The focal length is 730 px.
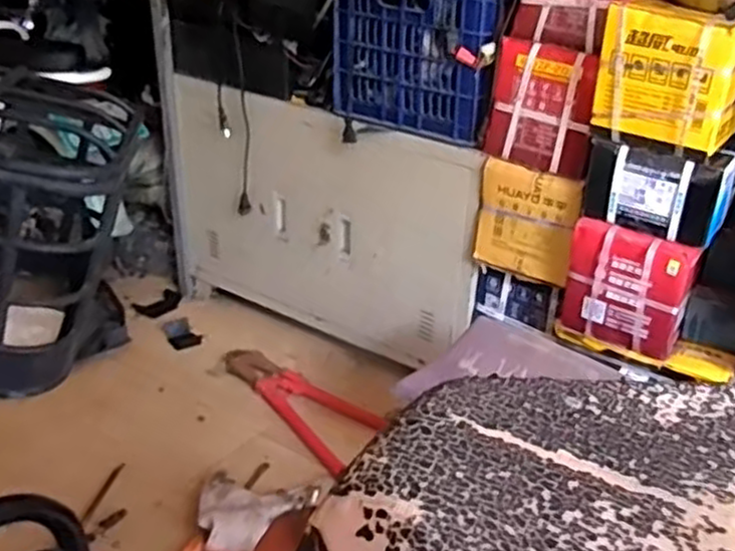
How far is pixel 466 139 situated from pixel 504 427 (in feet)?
3.50

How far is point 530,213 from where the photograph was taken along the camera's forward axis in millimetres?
1239

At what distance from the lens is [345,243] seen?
1563 millimetres

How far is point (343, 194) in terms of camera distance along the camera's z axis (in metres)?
1.52

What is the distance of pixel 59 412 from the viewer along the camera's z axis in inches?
60.52

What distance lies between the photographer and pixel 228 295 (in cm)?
195.1

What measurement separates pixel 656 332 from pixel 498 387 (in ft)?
2.93

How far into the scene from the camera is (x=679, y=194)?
3.411ft

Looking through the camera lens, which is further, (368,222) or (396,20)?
(368,222)

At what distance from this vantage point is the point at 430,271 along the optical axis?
1.46 meters

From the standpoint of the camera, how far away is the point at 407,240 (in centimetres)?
147.0

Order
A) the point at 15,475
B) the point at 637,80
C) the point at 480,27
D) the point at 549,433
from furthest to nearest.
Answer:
the point at 15,475
the point at 480,27
the point at 637,80
the point at 549,433

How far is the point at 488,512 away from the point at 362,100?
1240 millimetres

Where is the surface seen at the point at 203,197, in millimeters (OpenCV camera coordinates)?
(-371, -184, 1803)

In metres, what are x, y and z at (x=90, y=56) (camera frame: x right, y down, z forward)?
(-0.542, -0.441, 1.586)

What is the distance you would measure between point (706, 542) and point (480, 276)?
1.16 m

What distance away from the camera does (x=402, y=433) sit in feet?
0.96

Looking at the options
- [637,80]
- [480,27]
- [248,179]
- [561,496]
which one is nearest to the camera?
[561,496]

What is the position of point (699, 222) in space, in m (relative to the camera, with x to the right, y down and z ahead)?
(0.508, -0.082, 1.044)

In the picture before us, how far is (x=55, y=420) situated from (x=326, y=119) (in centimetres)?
77.6

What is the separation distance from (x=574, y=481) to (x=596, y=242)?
0.91 m

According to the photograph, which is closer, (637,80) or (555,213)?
(637,80)

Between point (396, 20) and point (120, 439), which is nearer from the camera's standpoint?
point (396, 20)
